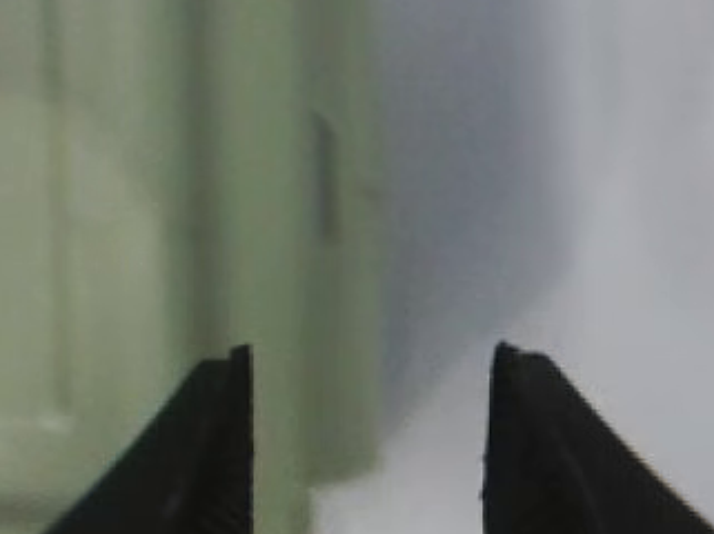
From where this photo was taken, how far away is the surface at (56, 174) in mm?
157 millimetres.
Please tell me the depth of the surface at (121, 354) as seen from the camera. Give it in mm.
155 millimetres.
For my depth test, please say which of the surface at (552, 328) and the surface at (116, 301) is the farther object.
The surface at (552, 328).
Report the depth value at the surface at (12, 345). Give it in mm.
162 millimetres.
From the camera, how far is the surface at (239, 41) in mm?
149 millimetres.
